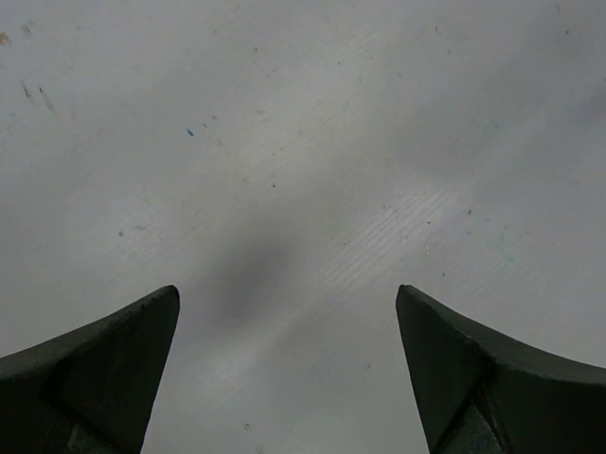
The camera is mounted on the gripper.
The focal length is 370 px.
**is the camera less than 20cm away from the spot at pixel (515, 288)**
No.

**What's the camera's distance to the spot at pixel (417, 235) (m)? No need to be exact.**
Roughly 0.27m.

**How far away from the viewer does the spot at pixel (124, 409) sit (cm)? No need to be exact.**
Roughly 10cm.

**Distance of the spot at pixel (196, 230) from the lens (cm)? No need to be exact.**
Roughly 24cm.

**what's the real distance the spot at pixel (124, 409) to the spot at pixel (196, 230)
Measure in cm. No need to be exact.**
Roughly 15cm.

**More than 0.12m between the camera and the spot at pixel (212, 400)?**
Yes.

